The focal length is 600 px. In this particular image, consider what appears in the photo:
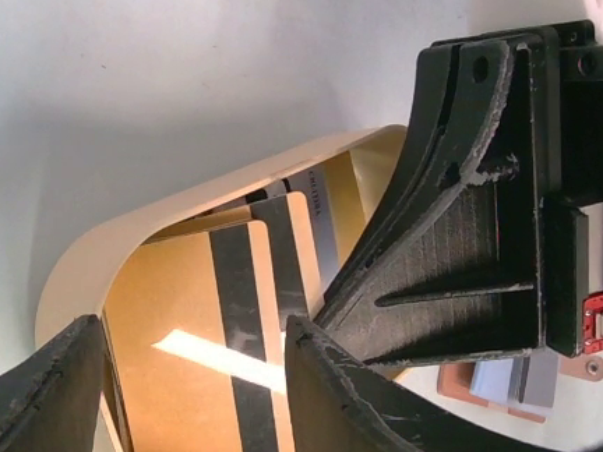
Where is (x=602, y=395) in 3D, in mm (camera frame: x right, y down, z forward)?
(278, 161, 608)

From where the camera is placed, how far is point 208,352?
0.185m

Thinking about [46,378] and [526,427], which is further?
[526,427]

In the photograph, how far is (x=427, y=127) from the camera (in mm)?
215

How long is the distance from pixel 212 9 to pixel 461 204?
121 millimetres

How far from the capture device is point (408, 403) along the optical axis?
0.093 meters

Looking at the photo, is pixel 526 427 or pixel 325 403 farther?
pixel 526 427

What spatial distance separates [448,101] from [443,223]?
41 millimetres

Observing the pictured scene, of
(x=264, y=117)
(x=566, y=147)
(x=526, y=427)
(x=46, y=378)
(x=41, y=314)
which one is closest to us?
(x=46, y=378)

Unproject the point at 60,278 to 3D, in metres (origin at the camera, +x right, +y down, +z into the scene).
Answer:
(-0.074, 0.016, 0.174)

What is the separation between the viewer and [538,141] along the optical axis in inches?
7.61

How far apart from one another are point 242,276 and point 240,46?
0.357 ft

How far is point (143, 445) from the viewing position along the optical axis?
0.176m

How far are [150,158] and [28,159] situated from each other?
0.047 meters

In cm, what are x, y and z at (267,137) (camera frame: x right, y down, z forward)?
(-1.6, -3.8, 26.2)

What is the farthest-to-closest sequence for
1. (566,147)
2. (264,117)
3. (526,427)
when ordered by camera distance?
(526,427)
(264,117)
(566,147)

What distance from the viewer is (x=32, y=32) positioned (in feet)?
0.590

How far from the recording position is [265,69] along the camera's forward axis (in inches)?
10.29

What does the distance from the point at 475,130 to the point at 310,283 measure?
0.069m

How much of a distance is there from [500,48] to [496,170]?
0.118 ft

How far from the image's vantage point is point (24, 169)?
6.95 inches

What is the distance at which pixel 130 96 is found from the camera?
0.682 feet

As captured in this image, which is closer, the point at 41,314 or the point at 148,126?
the point at 41,314
